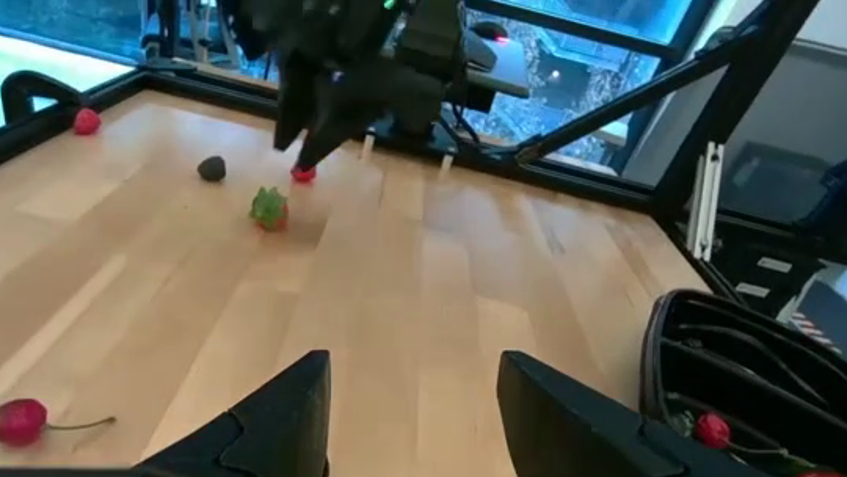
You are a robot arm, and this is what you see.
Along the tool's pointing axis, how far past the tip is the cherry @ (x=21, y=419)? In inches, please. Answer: approx. 4.0 inches
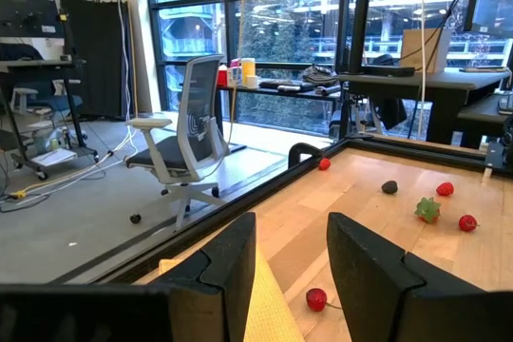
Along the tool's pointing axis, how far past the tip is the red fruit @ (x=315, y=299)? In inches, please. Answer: approx. 6.0 inches
